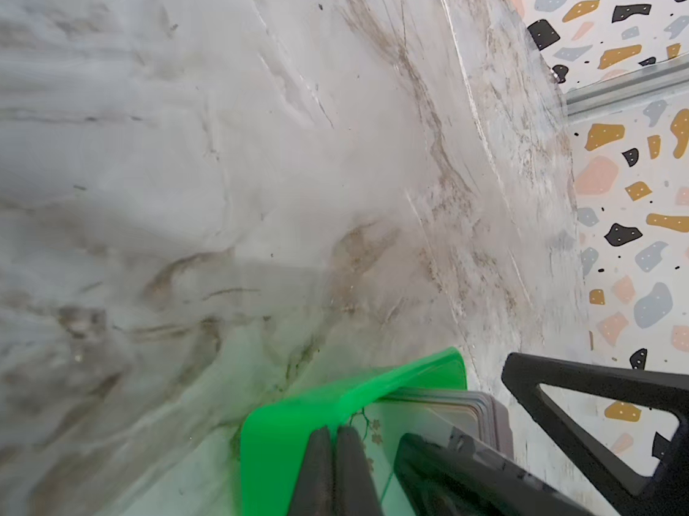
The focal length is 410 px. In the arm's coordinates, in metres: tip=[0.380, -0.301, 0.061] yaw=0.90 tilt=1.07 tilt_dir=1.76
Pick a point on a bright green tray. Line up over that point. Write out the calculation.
Bright green tray: pixel (280, 425)
Where the gripper would land: (269, 436)
Gap right in the image ≈ 0.002 m
Gap up in the image ≈ 0.002 m
Image right, in the arm's axes = (cos(yaw), sin(yaw)) = (cos(0.90), sin(0.90)) = (0.622, 0.783)
Image up, in the arm's axes = (-sin(yaw), cos(yaw)) = (-0.783, 0.622)
Move = gap right × image right + gap up × image up = 0.002 × (0.622, 0.783) + 0.002 × (-0.783, 0.622) = (0.000, 0.003) m
Goal = tip + move = (0.380, -0.301) + (0.000, 0.003) = (0.380, -0.298) m
Length of the move = √(0.000² + 0.003²) = 0.003 m
Lined up to begin with (within 0.02 m)? 0.003 < 0.02, so yes
